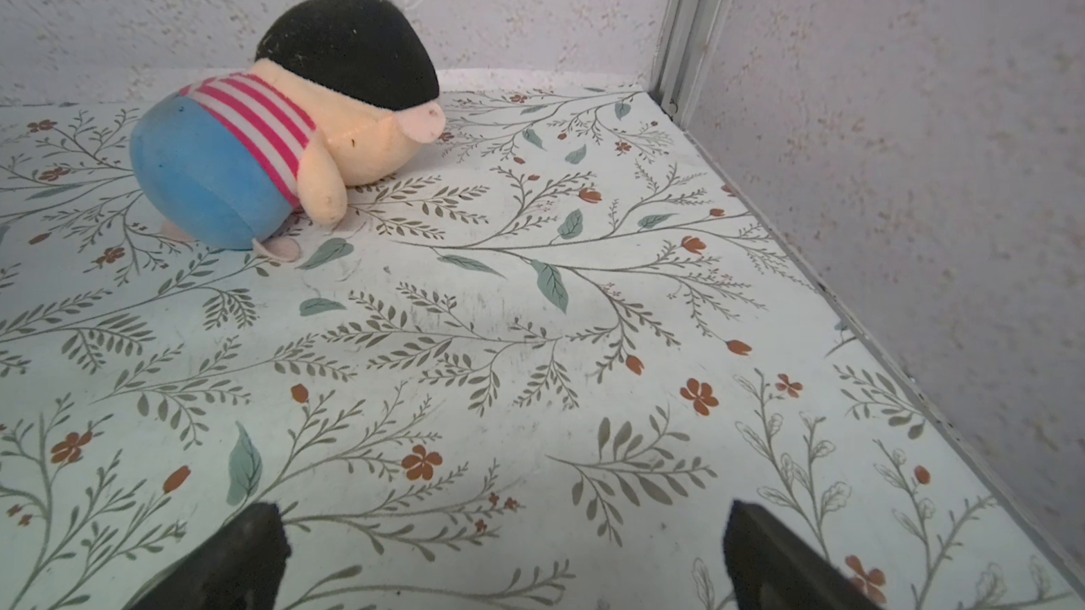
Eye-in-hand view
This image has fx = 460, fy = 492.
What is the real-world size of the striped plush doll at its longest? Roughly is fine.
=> 7 inches
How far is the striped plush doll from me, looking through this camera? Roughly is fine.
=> 9 inches
